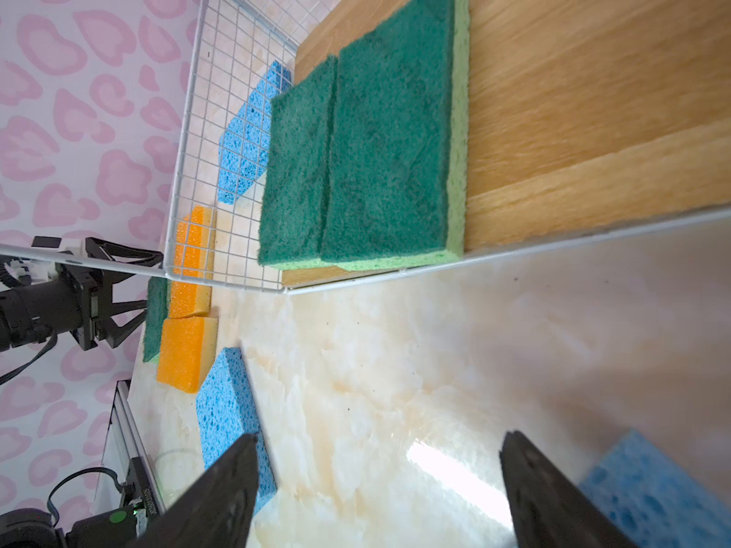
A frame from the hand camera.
Suppose a straight sweep across the picture passes the green sponge at 400,126 and then the blue sponge at 226,406. Does it end on the right or left side? -> left
In the OpenGL convention, where the camera looks down the negative z axis, which object has a z value nearer to zero, the blue sponge at 226,406 or the green sponge at 400,126? -> the green sponge
If a depth image from this camera shows near things brighter, would the blue sponge at 226,406 appear brighter than the green sponge at 400,126? -> no
If you cut out the blue sponge at 226,406 and the green sponge at 400,126 and pasted them in a row keeping their left-to-right order, which would be leftmost, the green sponge at 400,126 or the blue sponge at 226,406? -> the blue sponge
